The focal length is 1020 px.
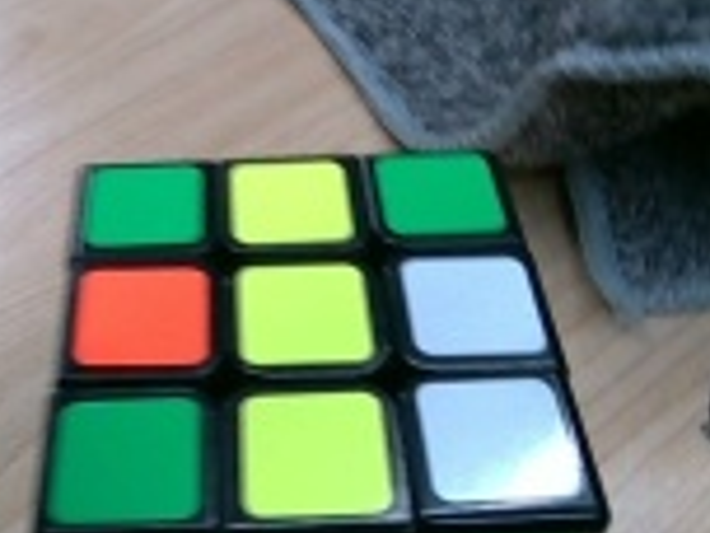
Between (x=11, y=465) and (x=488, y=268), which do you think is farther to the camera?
(x=11, y=465)

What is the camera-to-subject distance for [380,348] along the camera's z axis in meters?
0.115

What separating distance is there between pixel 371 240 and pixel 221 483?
0.125 ft

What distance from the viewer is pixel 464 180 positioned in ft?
0.398

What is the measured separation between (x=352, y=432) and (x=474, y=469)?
0.042ft

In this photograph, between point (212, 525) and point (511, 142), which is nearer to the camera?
point (212, 525)

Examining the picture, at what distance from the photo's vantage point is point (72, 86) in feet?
0.764

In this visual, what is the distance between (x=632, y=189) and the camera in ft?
0.686

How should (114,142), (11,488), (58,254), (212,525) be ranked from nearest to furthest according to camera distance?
(212,525) < (11,488) < (58,254) < (114,142)

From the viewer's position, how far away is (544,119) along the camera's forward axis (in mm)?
189

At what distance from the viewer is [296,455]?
10.6cm

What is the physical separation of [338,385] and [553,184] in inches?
4.58

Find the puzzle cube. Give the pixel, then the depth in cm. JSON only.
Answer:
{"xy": [296, 455], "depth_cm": 10.6}

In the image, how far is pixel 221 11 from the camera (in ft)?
0.843

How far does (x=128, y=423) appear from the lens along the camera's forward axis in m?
0.099

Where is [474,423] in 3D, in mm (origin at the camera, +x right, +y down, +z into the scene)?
(12, 16, 109)

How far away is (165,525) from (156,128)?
0.456 ft

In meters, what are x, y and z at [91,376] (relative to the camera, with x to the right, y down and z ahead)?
(-0.027, 0.011, 0.101)
